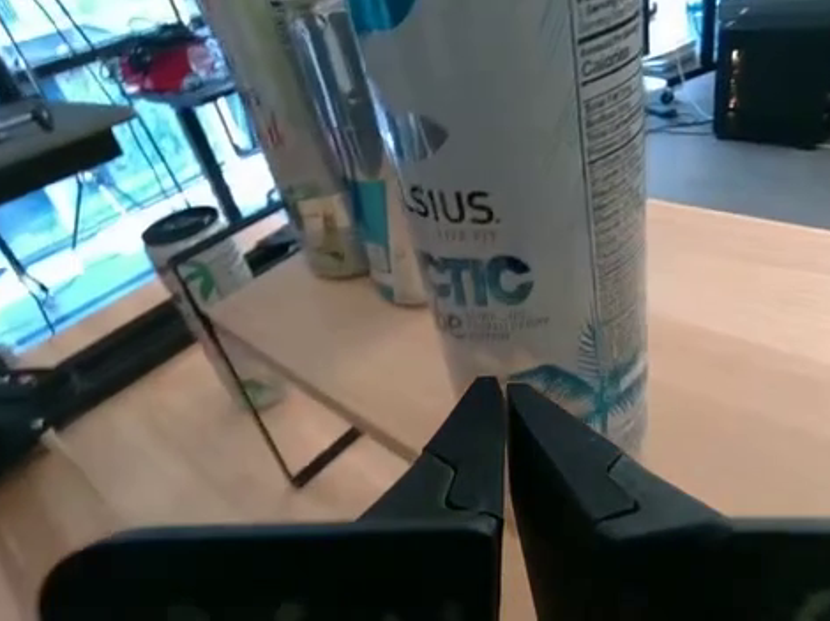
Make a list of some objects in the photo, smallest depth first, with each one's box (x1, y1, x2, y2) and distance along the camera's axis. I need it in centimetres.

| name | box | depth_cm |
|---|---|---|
| white Celsius can | [143, 206, 284, 411] | 39.3 |
| black desk | [134, 79, 242, 222] | 211.4 |

